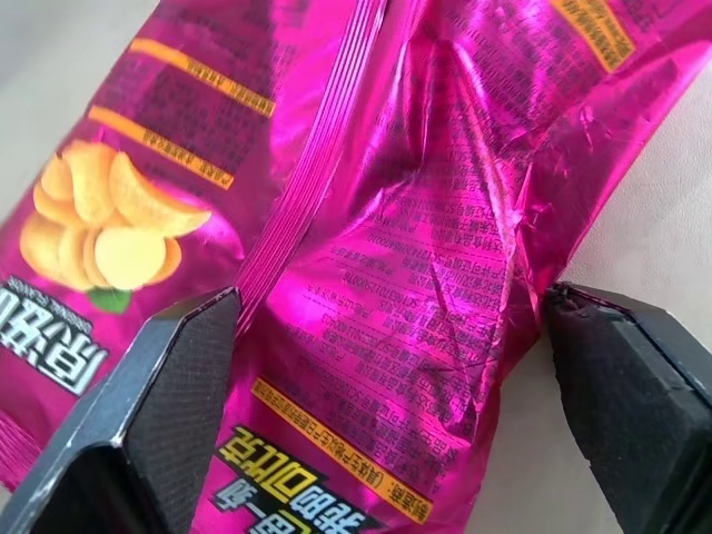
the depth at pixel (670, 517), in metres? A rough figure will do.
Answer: I'd say 0.06 metres.
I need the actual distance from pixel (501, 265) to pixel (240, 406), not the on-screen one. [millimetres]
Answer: Roughly 64 millimetres in a straight line.
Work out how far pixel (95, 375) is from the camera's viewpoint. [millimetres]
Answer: Roughly 105 millimetres.
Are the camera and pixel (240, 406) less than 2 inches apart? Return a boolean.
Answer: False
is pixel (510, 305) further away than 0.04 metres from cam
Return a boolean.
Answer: True
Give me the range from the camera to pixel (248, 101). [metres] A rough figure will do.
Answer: Looks like 0.11 metres.
